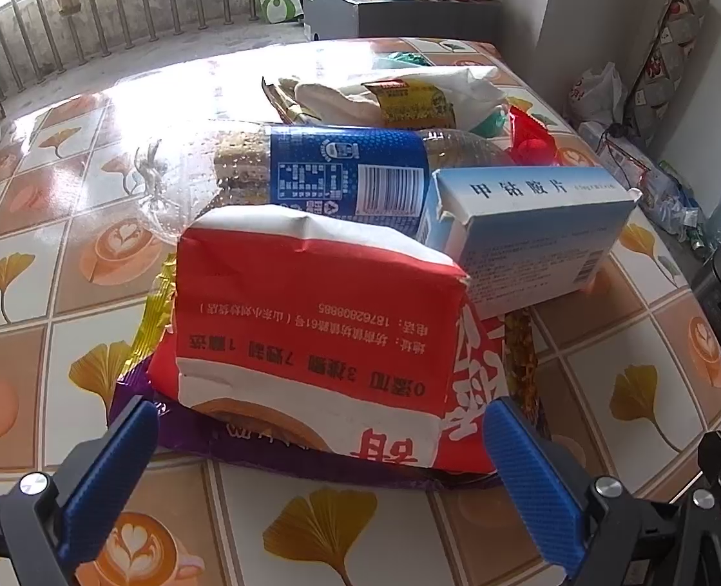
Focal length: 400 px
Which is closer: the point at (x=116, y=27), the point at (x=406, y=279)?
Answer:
The point at (x=406, y=279)
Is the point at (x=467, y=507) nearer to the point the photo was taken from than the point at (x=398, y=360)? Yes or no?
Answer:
No
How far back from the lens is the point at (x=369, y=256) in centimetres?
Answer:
12.9 cm
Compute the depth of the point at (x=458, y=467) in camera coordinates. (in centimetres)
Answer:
14.4 cm
